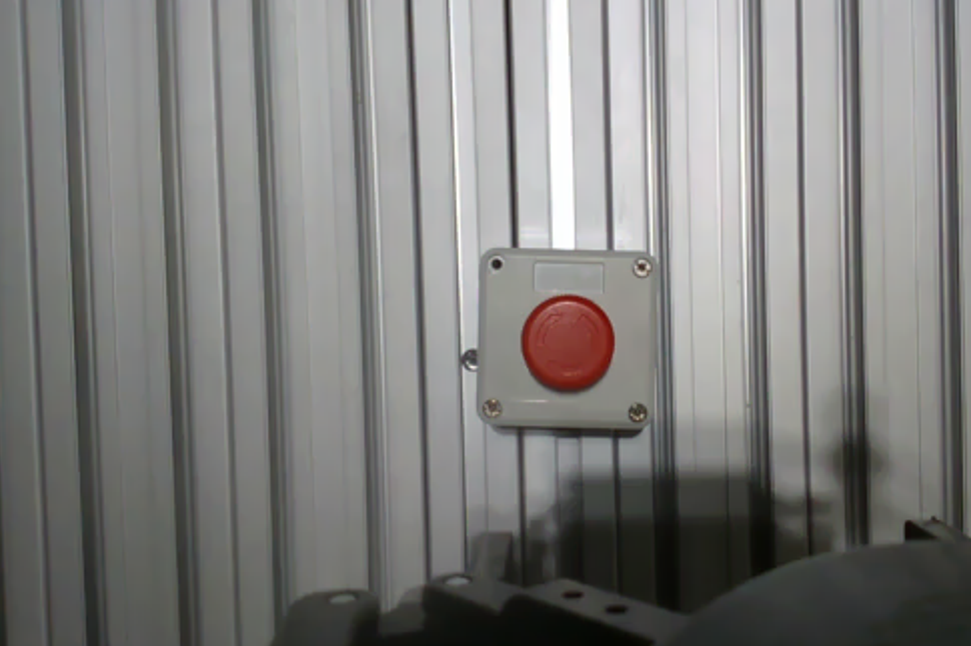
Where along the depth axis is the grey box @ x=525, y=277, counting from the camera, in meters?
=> 0.360
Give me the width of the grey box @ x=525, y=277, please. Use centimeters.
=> 6.9
